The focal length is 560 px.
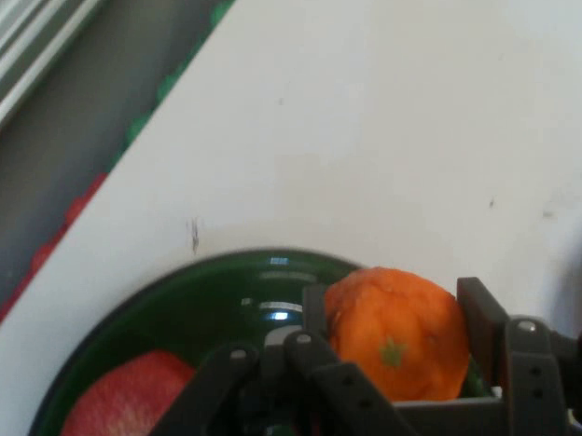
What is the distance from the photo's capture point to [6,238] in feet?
1.726

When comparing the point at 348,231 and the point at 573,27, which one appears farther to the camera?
the point at 573,27

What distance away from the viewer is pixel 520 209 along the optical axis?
1.010 feet

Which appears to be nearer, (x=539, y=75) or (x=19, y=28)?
(x=539, y=75)

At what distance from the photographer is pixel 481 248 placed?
0.303 m

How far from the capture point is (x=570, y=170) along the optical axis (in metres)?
0.313

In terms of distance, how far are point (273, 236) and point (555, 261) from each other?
0.149m

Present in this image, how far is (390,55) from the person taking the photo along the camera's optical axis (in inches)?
13.24

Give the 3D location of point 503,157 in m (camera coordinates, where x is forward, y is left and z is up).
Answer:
(0.316, -0.118, 0.034)

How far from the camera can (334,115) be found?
32.6 cm

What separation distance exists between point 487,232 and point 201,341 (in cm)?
16.1

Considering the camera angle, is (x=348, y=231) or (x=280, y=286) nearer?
(x=280, y=286)

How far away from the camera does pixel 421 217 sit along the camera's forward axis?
308mm

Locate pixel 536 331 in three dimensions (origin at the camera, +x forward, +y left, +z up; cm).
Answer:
(13.1, -5.6, -2.6)

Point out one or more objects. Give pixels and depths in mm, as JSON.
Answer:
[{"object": "red fruit", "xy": [125, 403], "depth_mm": 227}, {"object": "green plate", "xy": [206, 306], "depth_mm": 282}, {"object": "orange fruit", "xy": [393, 333], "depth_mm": 165}]

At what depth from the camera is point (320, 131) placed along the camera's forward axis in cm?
32.4

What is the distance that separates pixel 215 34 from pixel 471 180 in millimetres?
174

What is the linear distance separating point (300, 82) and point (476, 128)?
0.104 metres
